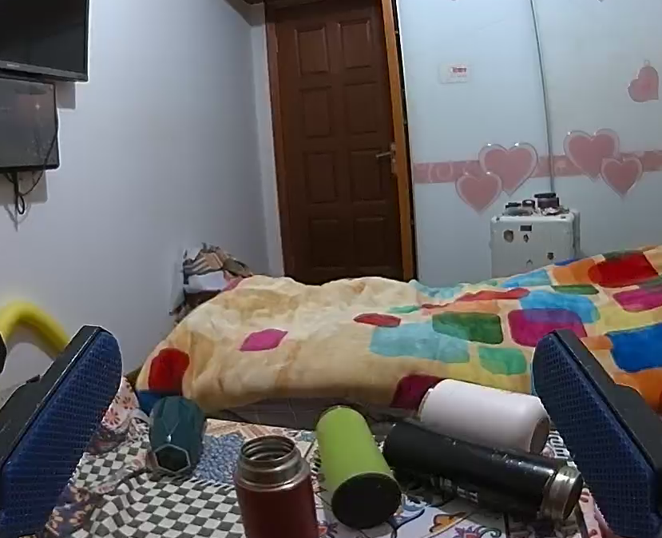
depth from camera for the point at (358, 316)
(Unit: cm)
104.5 cm.
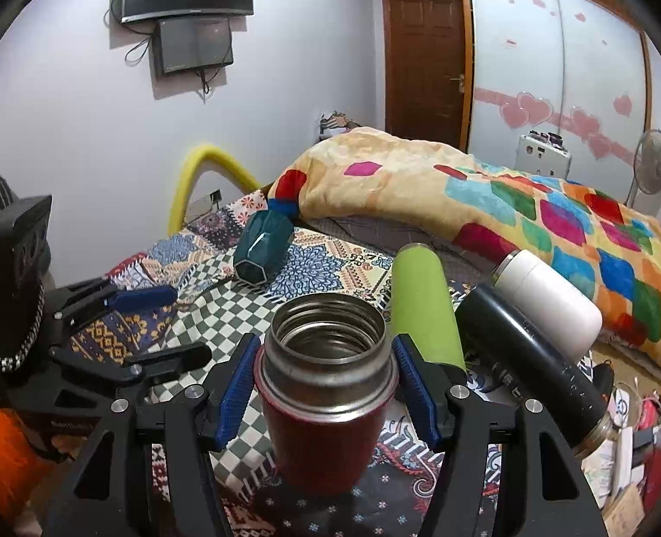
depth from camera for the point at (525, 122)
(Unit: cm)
132.7 cm.
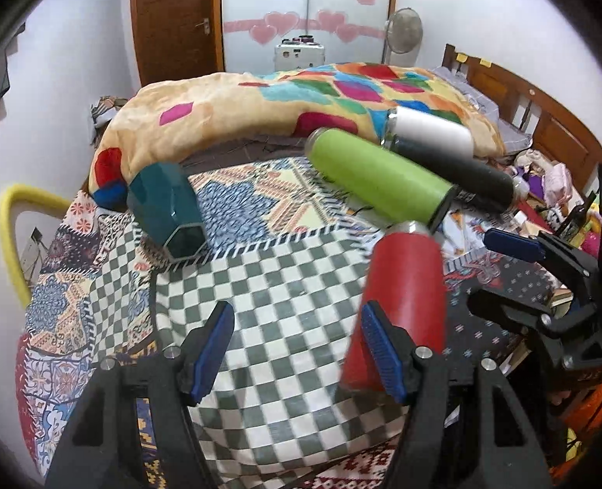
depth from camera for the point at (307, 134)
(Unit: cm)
51.0 cm.
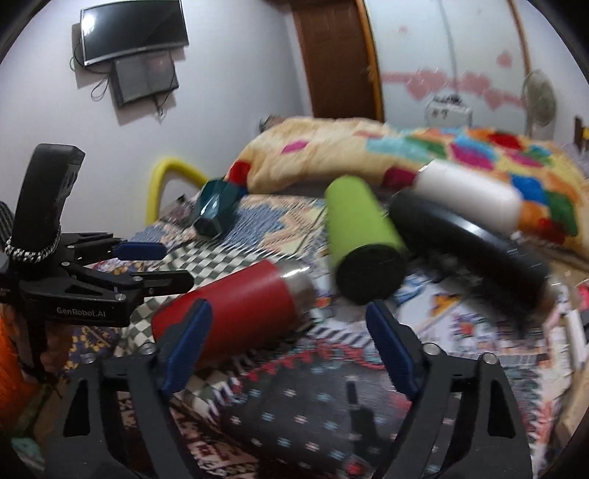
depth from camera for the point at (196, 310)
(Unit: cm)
9.8 cm.
